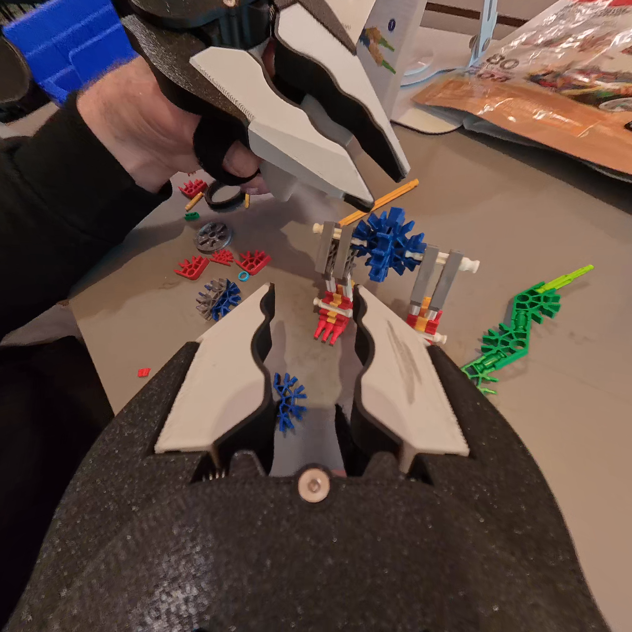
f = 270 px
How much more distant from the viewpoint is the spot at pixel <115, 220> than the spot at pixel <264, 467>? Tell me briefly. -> About 6.9cm further away.
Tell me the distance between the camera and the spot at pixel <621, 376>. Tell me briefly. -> Roughly 15.4cm.
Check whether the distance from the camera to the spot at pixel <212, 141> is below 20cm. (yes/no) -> yes
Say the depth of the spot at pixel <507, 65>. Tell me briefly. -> Maybe 28.1cm.
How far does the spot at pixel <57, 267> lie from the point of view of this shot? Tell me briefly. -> 24.2cm from the camera.
